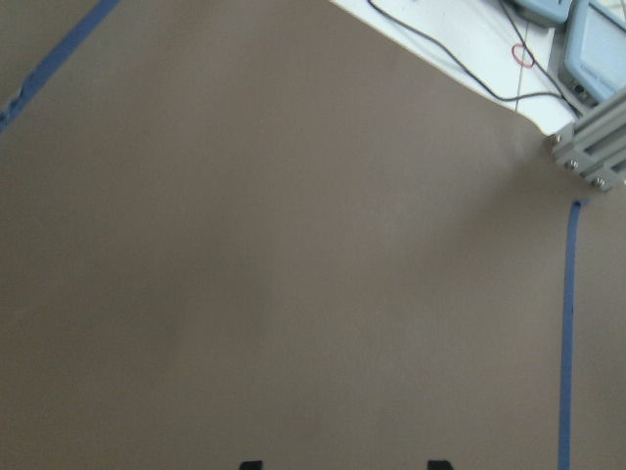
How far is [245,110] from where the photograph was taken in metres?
0.314

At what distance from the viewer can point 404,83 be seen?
1.266ft

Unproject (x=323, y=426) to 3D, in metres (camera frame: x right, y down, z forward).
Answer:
(0.005, 0.102, 0.247)

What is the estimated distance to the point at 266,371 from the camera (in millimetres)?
249

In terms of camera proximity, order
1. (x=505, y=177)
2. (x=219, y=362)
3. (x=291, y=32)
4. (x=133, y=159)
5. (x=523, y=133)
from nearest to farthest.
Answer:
(x=219, y=362)
(x=133, y=159)
(x=291, y=32)
(x=505, y=177)
(x=523, y=133)

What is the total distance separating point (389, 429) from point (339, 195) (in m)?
0.152

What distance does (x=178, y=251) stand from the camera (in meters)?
0.259

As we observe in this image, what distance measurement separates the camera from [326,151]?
1.070ft

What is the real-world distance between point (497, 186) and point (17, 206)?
34.0 cm

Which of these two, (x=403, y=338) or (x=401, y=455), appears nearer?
(x=401, y=455)

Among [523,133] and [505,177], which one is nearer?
[505,177]

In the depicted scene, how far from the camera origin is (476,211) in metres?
0.359

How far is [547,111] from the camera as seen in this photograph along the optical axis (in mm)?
636

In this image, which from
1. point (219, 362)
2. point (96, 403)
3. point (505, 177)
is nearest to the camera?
point (96, 403)

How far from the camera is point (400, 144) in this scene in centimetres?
35.6

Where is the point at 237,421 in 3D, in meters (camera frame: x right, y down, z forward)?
(-0.039, 0.095, 0.235)

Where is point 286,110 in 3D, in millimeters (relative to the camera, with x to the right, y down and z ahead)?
(-20, -92, 327)

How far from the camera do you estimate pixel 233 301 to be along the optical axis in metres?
0.259

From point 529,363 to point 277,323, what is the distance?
185mm

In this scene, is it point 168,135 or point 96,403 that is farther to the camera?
point 168,135

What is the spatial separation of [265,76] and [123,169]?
0.127 meters

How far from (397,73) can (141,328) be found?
11.34 inches

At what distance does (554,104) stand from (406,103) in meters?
0.389
